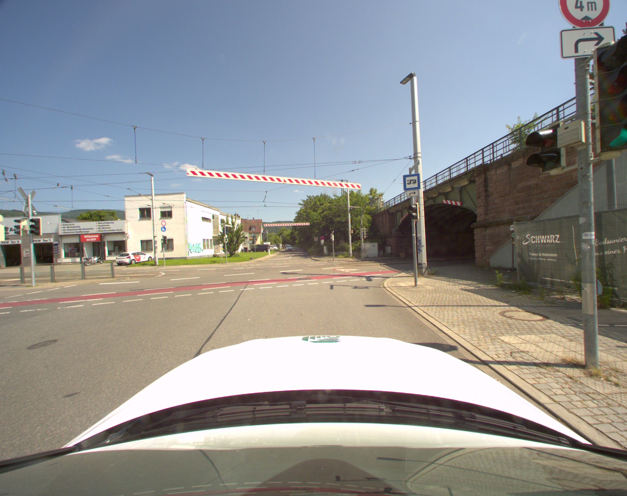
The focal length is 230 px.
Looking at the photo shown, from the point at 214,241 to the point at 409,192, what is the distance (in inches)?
1449

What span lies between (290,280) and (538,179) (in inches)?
473

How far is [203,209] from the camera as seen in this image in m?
35.9

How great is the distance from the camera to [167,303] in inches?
272

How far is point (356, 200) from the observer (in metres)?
30.1

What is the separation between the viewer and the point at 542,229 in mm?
6143

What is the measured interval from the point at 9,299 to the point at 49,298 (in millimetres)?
1486

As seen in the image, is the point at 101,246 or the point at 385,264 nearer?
the point at 385,264

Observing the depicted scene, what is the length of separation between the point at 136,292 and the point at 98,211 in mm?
72257

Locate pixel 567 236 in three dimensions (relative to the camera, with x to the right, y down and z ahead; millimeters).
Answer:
(5891, -236, 5528)

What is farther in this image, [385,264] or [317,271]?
[385,264]

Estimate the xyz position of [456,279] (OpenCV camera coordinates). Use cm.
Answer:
(559, 132, 943)

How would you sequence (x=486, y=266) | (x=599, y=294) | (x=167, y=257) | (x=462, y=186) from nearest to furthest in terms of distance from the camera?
(x=599, y=294) → (x=486, y=266) → (x=462, y=186) → (x=167, y=257)

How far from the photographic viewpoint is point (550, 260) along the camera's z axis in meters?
6.02

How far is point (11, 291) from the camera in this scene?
10.2 meters

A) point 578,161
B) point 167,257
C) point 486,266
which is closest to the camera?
point 578,161

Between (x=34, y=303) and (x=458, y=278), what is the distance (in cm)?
1487

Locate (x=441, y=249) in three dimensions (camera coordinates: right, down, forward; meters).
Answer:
(16.29, 0.41, 30.83)

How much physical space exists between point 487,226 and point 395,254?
49.6ft

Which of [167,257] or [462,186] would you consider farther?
[167,257]

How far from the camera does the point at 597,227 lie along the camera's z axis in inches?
191

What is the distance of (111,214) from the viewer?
208 feet

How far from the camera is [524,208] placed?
36.4ft
